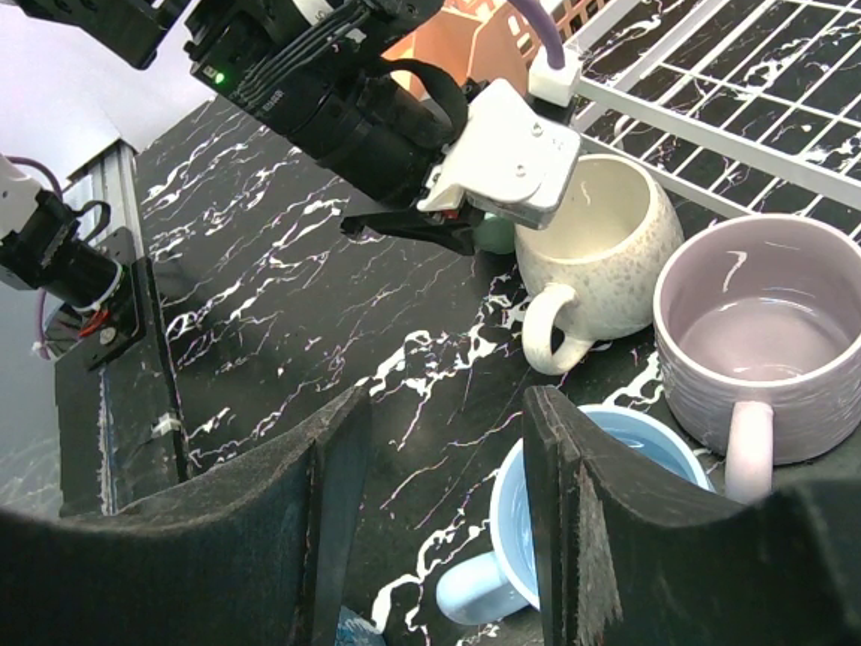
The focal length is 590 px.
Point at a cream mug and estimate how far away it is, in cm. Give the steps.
Location: (591, 241)
Edge pixels: (593, 156), (605, 339)
Span in the image = √((605 - 593)² + (339 - 156)²) = 183 px
True span ≈ 10.5 cm
Distance = focal length × true span / span in the image = 590 × 10.5 / 183 = 33.9 cm
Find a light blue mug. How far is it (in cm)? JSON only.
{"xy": [513, 519], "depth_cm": 25.7}
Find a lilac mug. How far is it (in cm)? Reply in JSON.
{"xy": [763, 326], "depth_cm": 32.7}
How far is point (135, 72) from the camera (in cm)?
76.9
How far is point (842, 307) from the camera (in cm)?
28.3
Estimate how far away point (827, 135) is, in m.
0.381
